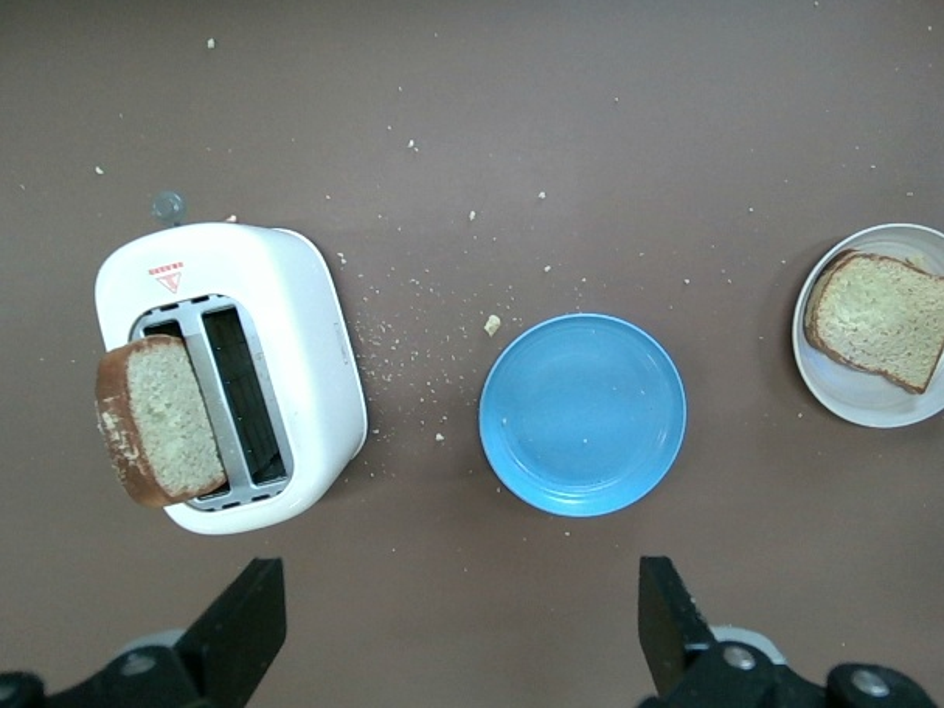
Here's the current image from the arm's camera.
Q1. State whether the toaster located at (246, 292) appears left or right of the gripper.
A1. left

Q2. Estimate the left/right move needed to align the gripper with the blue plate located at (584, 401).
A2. 4 inches to the right

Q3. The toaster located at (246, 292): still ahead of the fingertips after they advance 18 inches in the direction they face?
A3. no

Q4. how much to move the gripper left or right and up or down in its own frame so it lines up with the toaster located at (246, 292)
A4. 6 inches to the left / 3 inches up

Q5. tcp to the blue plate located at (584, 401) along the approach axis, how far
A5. 17 inches

